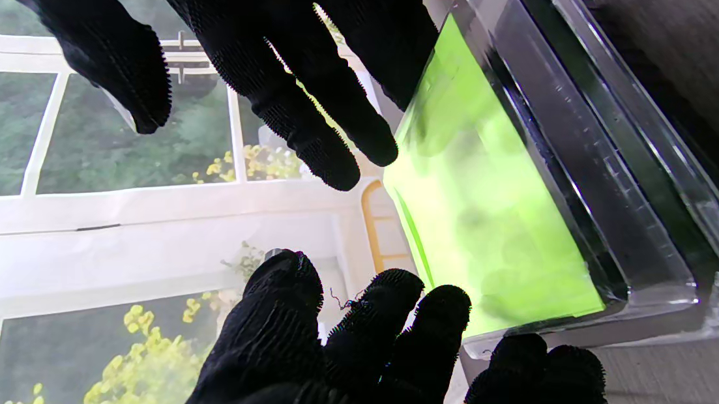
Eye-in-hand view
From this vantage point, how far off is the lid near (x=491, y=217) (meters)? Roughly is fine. approximately 0.12 m
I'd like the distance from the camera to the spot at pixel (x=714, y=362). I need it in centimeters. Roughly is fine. approximately 13 cm
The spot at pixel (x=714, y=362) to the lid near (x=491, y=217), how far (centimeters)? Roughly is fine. approximately 11 cm
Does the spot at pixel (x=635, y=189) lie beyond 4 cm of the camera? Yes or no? yes
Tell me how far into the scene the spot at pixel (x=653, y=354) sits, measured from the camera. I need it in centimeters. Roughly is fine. approximately 16 cm
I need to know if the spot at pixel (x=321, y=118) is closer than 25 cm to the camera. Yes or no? yes
